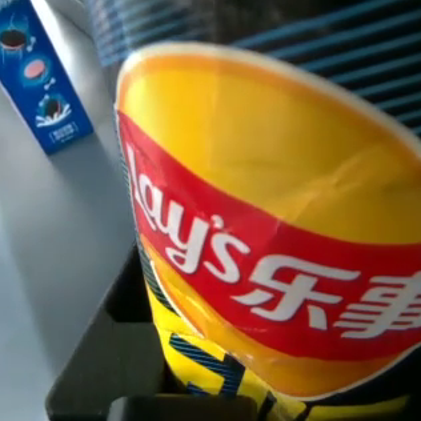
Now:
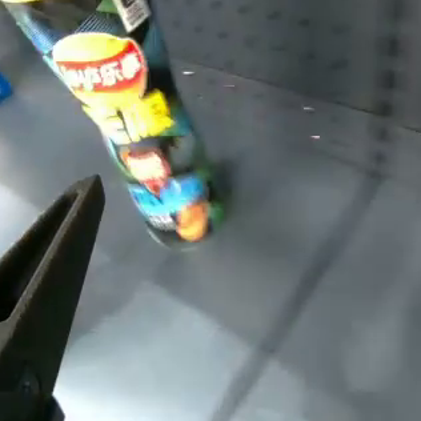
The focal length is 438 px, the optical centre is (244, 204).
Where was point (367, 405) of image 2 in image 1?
out of view
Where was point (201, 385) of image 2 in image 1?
out of view
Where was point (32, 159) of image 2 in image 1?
[73, 238]
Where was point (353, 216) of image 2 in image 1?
out of view
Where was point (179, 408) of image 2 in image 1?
out of view
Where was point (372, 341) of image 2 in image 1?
out of view
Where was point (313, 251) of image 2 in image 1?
out of view
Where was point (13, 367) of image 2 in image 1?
on the gripper
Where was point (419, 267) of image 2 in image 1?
out of view
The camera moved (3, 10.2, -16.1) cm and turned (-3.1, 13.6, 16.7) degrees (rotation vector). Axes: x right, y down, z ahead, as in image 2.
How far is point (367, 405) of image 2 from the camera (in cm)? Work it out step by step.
In image 1: out of view, so can't triangulate
Depth by eye ≈ 25.9 cm
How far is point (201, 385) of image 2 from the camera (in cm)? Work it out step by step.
In image 1: out of view, so can't triangulate
Depth by eye ≈ 27.9 cm
